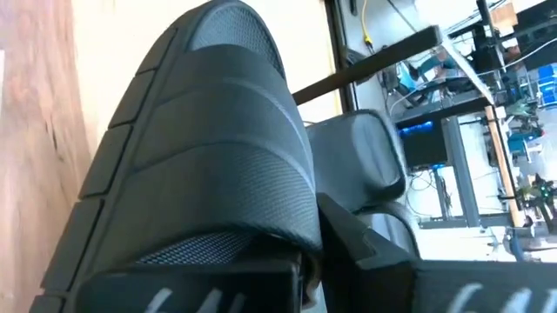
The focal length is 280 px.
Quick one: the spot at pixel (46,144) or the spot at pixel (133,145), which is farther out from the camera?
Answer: spot at pixel (46,144)
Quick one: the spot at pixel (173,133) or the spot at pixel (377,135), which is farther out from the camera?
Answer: spot at pixel (377,135)
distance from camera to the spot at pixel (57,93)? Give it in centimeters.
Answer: 16.8
